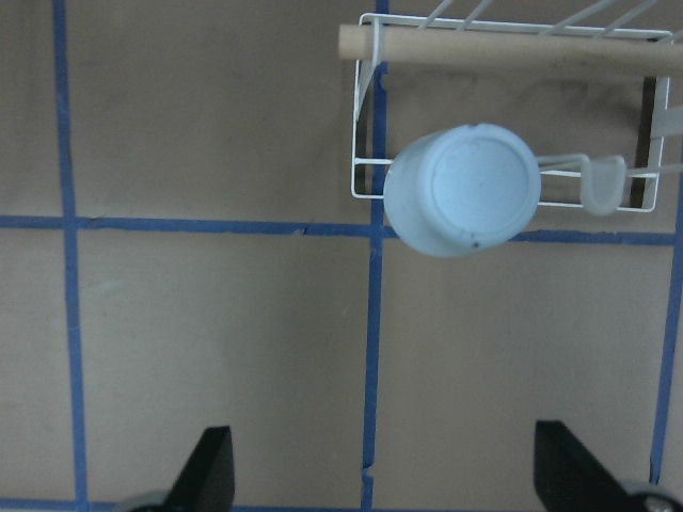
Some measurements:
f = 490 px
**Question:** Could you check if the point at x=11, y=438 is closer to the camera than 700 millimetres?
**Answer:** Yes.

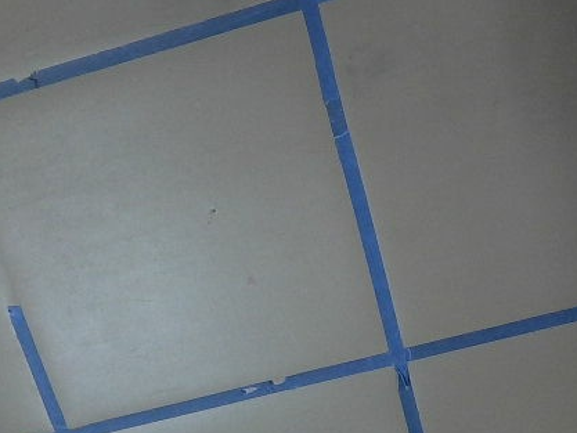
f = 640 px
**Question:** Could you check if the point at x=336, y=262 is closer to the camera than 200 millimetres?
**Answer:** No.

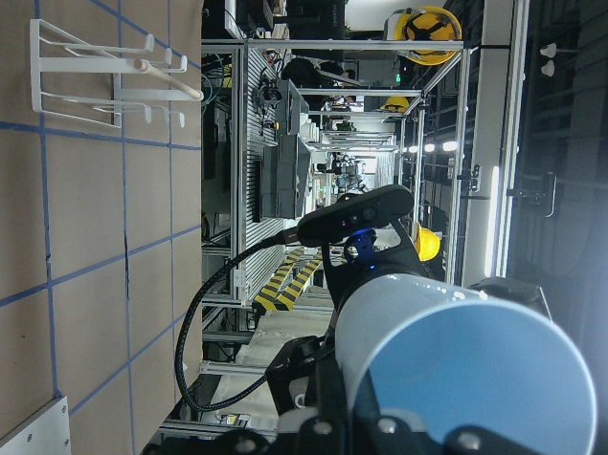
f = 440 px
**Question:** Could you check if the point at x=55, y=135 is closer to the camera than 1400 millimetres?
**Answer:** Yes.

